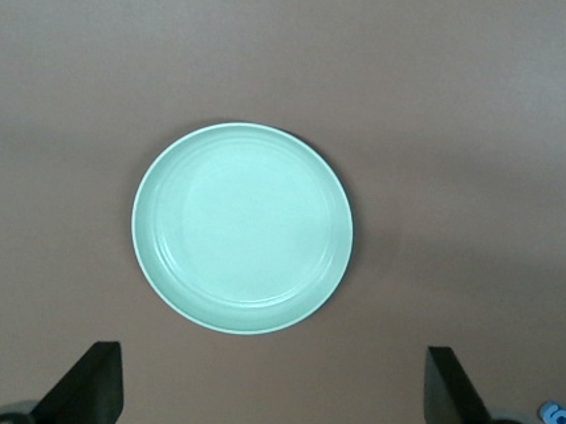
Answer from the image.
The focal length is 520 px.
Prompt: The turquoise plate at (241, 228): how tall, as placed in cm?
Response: approx. 2.1 cm

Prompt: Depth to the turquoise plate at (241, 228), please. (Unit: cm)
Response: approx. 48.4 cm

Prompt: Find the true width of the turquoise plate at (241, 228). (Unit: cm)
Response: approx. 19.7 cm

